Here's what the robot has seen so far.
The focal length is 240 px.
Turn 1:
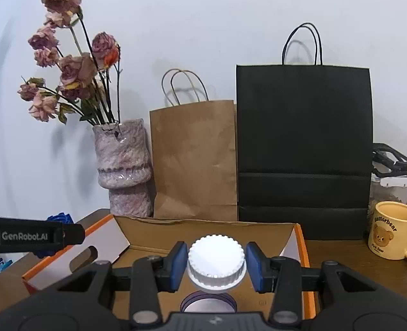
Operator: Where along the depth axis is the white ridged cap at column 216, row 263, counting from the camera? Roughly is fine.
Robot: about 13 cm
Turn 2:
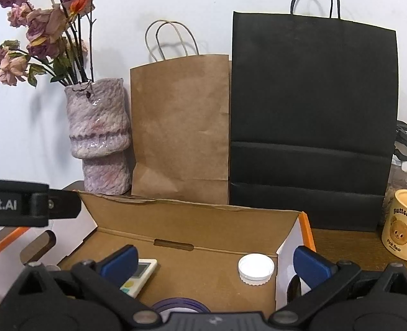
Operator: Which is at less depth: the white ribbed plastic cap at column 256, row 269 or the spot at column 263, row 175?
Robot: the white ribbed plastic cap at column 256, row 269
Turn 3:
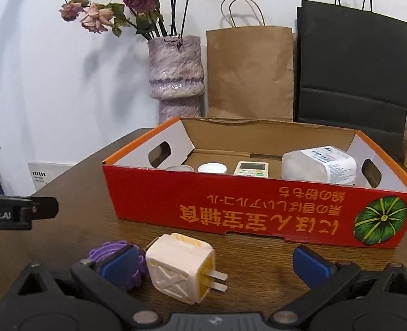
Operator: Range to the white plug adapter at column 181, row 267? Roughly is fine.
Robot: about 15 cm
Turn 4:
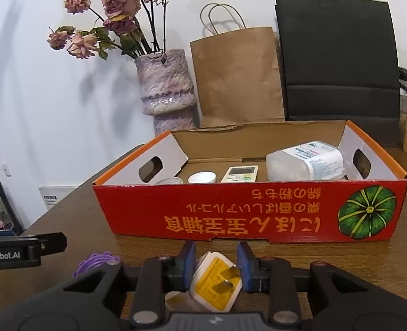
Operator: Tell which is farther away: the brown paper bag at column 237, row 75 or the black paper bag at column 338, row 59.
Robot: the brown paper bag
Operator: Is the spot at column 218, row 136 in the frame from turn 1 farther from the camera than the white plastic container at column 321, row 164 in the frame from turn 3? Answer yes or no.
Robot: yes
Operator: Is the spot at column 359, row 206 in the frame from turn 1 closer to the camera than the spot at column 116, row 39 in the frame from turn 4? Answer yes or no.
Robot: yes
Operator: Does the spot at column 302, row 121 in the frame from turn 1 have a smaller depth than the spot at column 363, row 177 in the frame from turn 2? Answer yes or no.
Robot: no
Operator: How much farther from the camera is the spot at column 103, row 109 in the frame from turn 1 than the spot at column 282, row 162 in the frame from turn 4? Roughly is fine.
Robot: 25 cm
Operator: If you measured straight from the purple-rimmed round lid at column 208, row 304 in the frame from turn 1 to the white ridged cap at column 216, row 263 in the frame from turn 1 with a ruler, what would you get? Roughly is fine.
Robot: about 18 cm
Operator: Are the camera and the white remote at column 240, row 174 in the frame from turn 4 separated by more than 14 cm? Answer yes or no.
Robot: yes
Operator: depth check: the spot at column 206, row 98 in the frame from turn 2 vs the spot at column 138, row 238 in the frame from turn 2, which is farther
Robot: the spot at column 206, row 98 in the frame from turn 2
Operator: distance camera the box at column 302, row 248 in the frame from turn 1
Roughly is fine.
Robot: about 26 cm
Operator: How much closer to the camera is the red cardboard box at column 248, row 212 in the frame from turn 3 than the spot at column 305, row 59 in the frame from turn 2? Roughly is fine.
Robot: 8 cm
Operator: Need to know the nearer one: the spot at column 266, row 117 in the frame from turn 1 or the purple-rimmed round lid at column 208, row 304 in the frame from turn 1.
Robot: the purple-rimmed round lid at column 208, row 304 in the frame from turn 1
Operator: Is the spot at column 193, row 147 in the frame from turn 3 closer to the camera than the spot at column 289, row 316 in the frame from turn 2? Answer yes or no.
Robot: no
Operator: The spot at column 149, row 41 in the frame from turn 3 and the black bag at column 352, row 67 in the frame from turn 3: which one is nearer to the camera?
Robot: the black bag at column 352, row 67 in the frame from turn 3
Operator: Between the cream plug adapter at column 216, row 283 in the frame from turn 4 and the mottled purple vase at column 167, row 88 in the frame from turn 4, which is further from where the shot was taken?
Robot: the mottled purple vase
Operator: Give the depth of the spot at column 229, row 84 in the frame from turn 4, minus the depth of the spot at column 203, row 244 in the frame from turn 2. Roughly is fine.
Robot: 22 cm
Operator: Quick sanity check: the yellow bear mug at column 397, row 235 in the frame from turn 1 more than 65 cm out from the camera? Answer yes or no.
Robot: no
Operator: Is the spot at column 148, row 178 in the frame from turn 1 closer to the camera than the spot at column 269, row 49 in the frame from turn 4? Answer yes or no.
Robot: no
